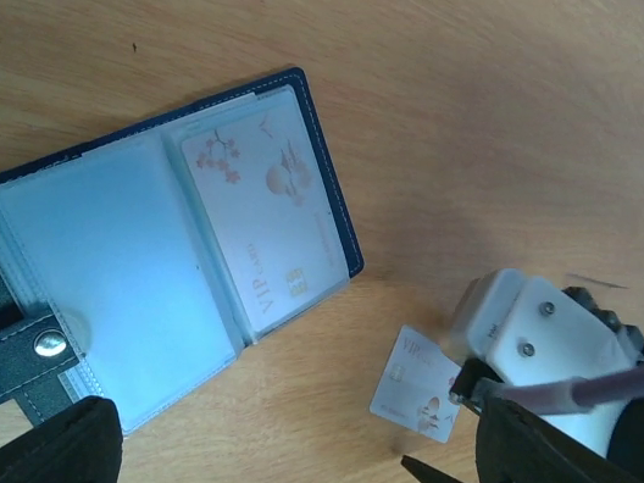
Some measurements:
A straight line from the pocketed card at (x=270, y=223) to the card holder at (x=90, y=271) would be 7.6 centimetres long.
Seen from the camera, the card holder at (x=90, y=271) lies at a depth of 15.3 centimetres.
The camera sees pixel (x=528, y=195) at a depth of 35.6 centimetres.
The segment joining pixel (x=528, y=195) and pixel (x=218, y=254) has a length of 25.6 centimetres.
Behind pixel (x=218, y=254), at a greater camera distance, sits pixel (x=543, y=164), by 17.7 centimetres.
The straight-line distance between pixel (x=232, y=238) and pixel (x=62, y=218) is 6.5 centimetres.
